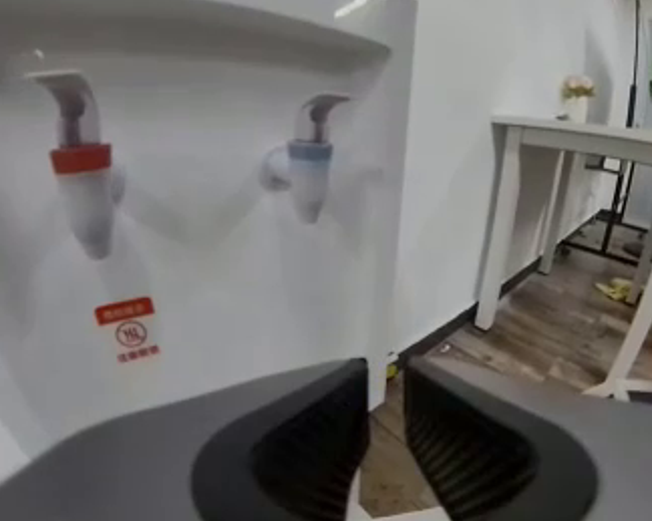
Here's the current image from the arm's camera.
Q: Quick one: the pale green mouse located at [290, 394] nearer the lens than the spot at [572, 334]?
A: Pale green mouse not visible.
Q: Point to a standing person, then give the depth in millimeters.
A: Not in frame.
Q: Where in the image can you see a white table?
A: [584, 147]
Q: please estimate depth for the spot at [194, 220]
Give it in millimeters. Digits only.
A: 183
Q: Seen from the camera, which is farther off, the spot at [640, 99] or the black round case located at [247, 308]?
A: Can't see any black round case.
